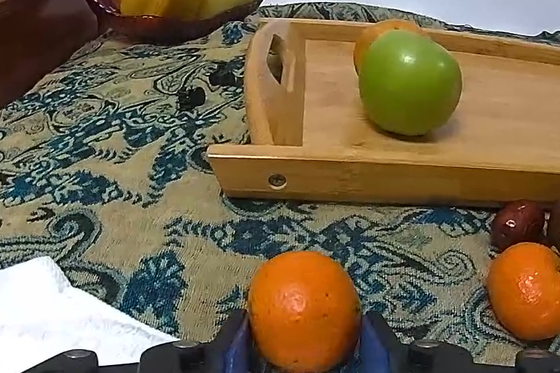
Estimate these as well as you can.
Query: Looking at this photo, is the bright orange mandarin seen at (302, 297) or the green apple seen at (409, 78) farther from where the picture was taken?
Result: green apple
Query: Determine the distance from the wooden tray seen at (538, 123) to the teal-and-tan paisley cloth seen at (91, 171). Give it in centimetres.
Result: 29
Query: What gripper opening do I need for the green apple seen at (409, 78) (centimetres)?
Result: 6
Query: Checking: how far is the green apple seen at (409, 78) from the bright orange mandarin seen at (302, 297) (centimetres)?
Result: 16
